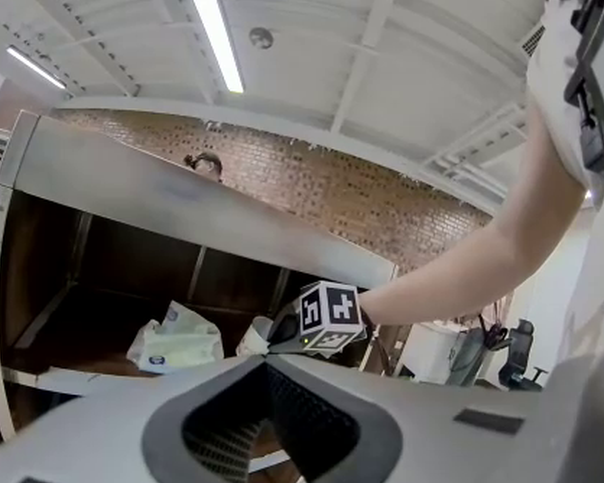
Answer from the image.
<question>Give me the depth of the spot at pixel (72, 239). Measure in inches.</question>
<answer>The camera is 14.2 in from the spot at pixel (72, 239).</answer>
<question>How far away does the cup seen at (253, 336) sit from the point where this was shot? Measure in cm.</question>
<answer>Its depth is about 38.6 cm.</answer>
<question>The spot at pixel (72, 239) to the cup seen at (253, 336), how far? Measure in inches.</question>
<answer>About 20.3 in.</answer>
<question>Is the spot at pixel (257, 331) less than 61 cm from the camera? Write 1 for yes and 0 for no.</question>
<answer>1</answer>
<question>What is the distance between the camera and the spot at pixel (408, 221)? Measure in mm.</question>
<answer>2679 mm from the camera.</answer>
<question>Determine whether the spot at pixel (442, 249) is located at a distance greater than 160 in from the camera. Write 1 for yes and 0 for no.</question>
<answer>0</answer>
